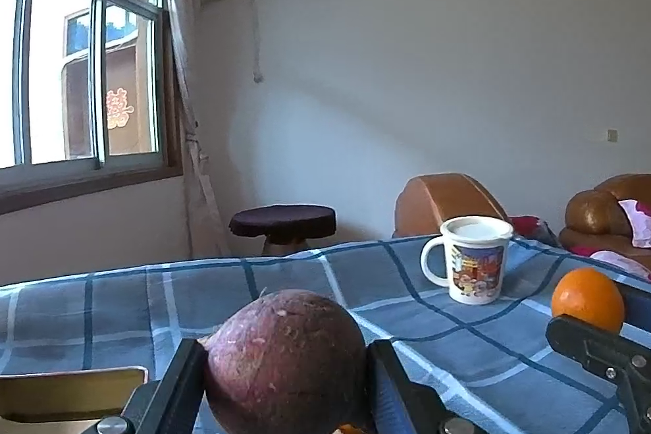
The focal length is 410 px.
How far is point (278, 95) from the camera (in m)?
2.57
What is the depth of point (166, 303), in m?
0.46
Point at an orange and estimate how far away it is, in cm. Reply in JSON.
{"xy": [586, 294], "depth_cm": 13.6}
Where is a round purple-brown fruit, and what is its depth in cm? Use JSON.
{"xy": [286, 361], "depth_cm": 9.6}
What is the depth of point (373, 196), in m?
2.59
